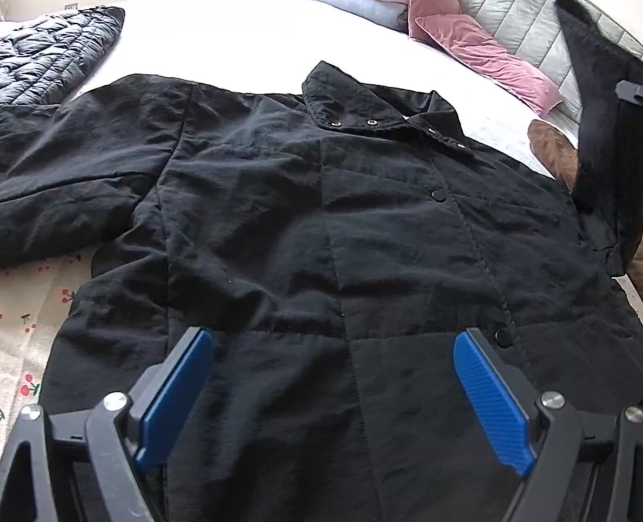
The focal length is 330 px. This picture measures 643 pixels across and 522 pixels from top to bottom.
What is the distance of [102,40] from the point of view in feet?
1.216

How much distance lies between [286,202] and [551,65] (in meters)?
1.643

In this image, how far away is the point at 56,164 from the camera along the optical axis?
190 millimetres

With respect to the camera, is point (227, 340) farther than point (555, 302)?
No

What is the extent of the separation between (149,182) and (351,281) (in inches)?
6.29

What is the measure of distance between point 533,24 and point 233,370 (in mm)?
1813

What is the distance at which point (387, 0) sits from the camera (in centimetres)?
110.2

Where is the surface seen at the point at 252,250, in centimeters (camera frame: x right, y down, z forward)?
(-4.5, -0.7, 21.7)

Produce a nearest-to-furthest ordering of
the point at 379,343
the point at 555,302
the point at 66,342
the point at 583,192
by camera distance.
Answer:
the point at 66,342 < the point at 379,343 < the point at 555,302 < the point at 583,192

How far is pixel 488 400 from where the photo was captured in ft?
0.277

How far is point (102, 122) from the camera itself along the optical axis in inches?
8.93

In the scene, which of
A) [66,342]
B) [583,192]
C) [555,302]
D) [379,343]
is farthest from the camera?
[583,192]

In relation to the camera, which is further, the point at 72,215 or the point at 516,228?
the point at 516,228

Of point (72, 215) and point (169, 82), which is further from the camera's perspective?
point (169, 82)

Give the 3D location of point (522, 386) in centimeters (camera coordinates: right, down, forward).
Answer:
(5.6, 3.6, 7.7)

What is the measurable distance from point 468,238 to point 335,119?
0.648 ft

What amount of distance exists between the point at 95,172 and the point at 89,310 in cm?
10.6

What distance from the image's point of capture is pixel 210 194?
0.739 ft

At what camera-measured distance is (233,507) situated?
11.7cm

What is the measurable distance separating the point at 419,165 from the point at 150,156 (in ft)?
0.892

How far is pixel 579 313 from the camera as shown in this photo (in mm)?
282

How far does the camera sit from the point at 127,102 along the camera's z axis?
0.241 metres

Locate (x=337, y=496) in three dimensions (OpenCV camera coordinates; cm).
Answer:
(0.7, 11.8, 13.7)
